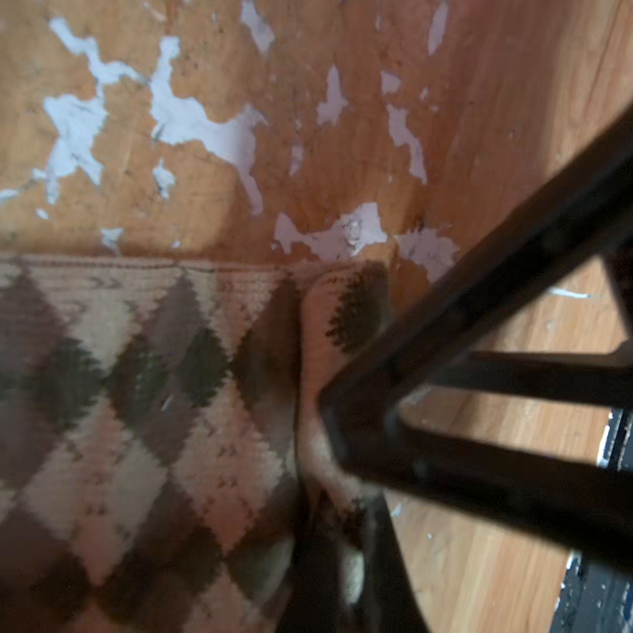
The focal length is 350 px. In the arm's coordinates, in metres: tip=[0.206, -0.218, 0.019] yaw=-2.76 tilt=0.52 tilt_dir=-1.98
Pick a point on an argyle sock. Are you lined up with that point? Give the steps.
Argyle sock: pixel (78, 384)
Going straight down, the gripper lands at: (327, 485)
Error right in the image ≈ -0.055 m
Error up in the image ≈ 0.039 m
Image right, in the arm's axes = (cos(yaw), sin(yaw)) = (cos(-2.76), sin(-2.76)) = (-0.928, -0.372)
Image up, in the arm's axes = (-sin(yaw), cos(yaw)) = (0.372, -0.928)
Move = error right · image right + error up · image up = -0.055 · (-0.928, -0.372) + 0.039 · (0.372, -0.928) = (0.066, -0.016) m
Target = tip + move = (0.206, -0.218) + (0.066, -0.016) = (0.272, -0.234) m
Length of the move = √(0.066² + (-0.016)²) = 0.068 m
Lined up (within 0.02 m)? 0.068 ≥ 0.02, so no
